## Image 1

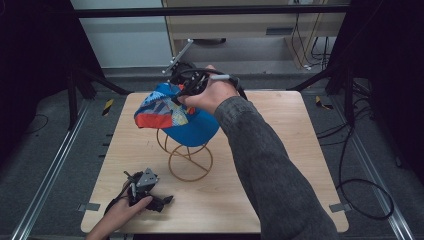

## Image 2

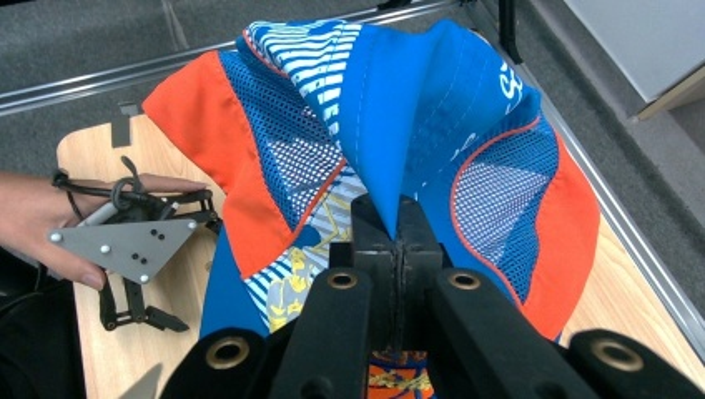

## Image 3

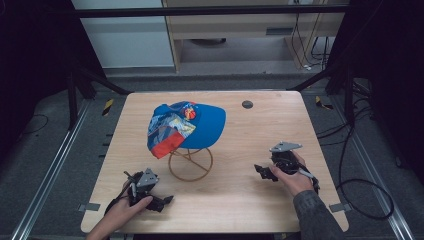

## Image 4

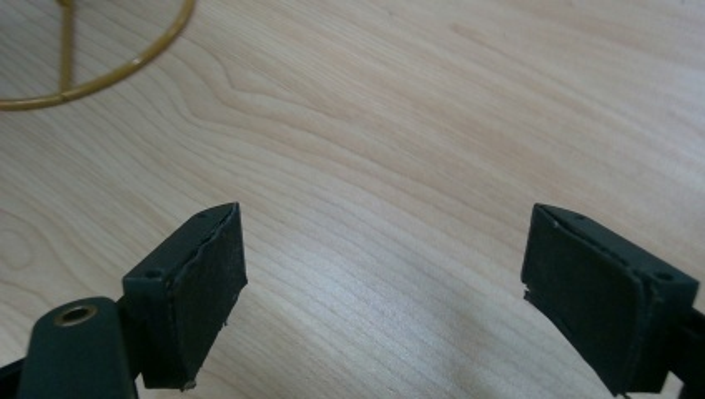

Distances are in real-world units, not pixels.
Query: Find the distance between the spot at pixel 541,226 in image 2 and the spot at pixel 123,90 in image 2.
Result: 1404 mm
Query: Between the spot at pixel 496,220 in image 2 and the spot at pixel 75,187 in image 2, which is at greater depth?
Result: the spot at pixel 75,187 in image 2
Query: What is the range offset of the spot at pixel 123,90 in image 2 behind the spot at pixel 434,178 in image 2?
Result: 1066 mm
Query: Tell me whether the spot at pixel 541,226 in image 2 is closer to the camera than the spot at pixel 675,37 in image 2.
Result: yes
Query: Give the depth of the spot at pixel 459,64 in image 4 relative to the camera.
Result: 192 mm
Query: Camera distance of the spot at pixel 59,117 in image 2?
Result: 1137 mm
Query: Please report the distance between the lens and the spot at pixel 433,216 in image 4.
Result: 151 mm
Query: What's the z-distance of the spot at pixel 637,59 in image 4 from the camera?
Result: 190 mm
